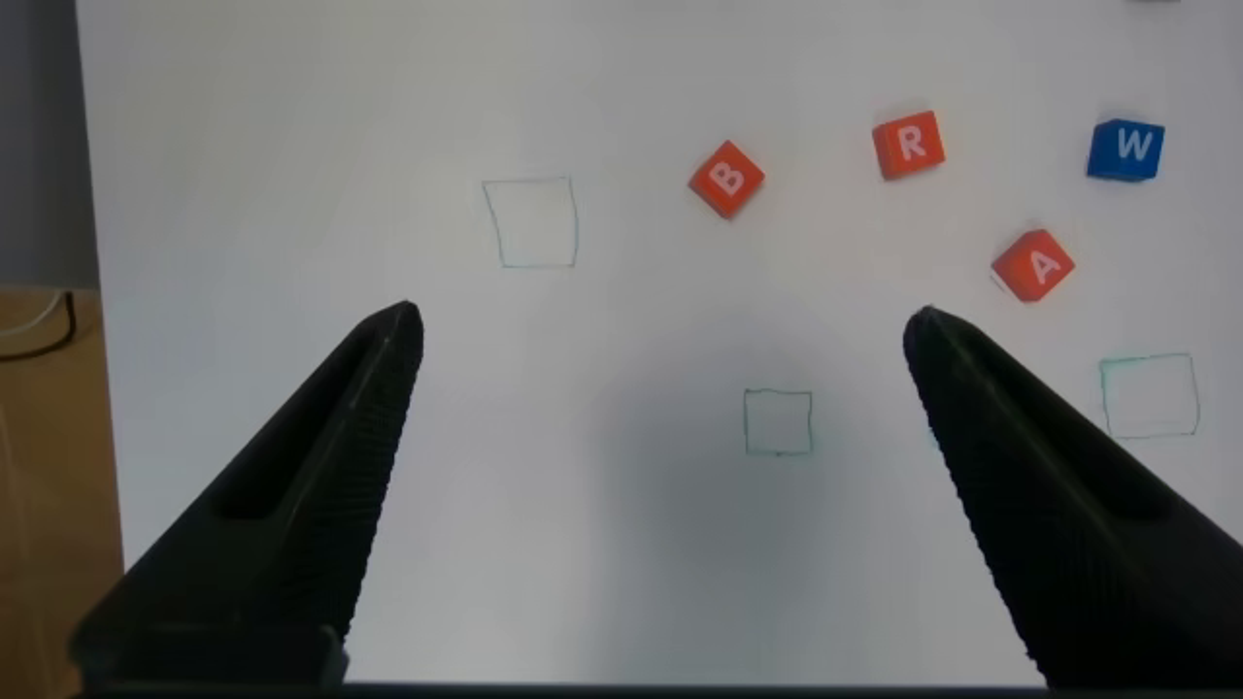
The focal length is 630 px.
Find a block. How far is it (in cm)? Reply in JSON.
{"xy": [1123, 158], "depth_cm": 35.1}
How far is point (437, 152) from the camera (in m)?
0.350
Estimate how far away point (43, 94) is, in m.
0.385
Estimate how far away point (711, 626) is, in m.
0.371
